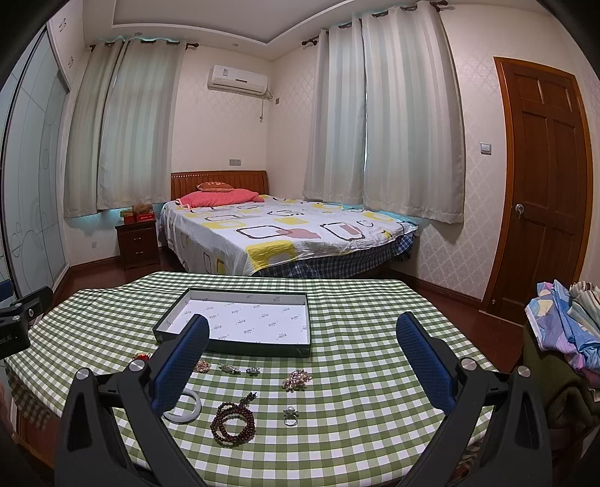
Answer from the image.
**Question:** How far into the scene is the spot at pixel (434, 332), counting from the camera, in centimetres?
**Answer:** 45.9 cm

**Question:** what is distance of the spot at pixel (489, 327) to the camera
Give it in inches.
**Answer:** 45.5 in

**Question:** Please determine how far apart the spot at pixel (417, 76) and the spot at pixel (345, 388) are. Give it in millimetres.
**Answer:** 2118 mm

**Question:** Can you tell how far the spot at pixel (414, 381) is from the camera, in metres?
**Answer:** 0.327 m

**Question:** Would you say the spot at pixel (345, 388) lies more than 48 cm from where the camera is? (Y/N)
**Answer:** N

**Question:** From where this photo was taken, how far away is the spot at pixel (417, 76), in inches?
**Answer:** 51.4 in

